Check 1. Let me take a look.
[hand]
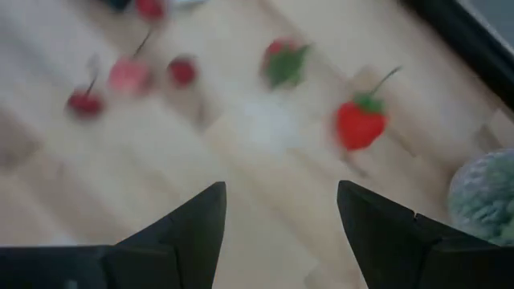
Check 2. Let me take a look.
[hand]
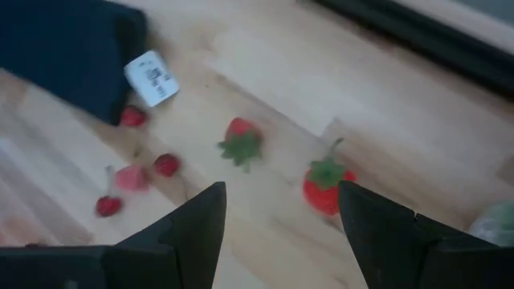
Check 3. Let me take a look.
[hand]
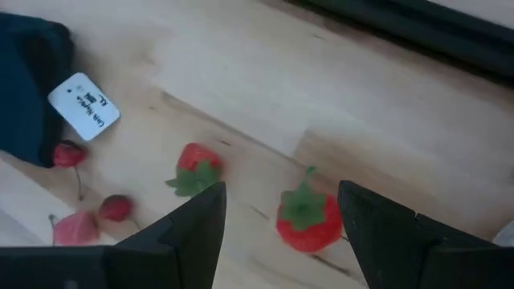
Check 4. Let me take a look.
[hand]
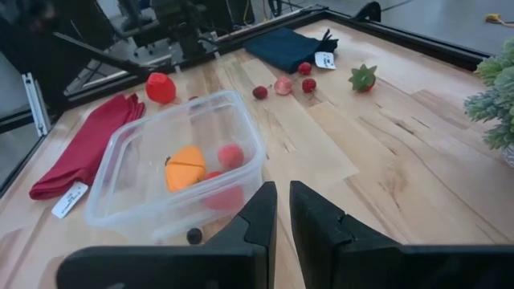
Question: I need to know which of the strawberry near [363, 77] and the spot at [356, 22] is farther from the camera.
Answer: the spot at [356, 22]

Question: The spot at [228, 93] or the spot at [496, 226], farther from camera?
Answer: the spot at [228, 93]

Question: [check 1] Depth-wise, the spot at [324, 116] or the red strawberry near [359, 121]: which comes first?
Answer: the red strawberry near [359, 121]

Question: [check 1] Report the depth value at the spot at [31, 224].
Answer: 0.208 m

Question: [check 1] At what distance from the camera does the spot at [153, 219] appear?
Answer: 0.215 m

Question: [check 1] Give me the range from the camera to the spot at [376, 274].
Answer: 0.079 m

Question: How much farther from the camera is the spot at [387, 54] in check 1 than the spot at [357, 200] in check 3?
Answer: 0.151 m

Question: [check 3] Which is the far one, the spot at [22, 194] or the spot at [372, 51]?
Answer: the spot at [22, 194]

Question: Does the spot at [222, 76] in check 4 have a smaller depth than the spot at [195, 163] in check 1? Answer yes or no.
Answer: no

